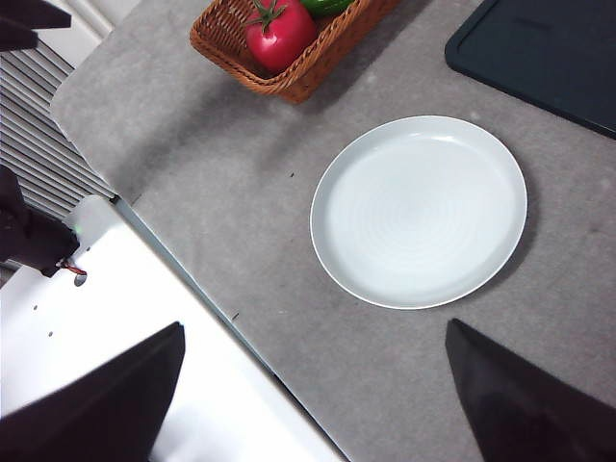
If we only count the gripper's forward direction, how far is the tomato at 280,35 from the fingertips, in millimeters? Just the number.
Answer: 391
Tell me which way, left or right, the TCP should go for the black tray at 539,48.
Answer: right
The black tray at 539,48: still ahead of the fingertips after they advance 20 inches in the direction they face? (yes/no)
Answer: No.
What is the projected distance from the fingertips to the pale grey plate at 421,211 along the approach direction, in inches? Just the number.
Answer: 10.4
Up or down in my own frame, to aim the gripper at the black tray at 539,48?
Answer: up
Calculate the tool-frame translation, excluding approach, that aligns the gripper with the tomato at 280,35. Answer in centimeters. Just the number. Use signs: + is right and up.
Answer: -3.6, 9.7
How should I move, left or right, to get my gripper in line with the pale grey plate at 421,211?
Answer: right
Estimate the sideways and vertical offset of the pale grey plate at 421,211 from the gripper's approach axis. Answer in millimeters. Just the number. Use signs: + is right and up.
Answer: 94, -53
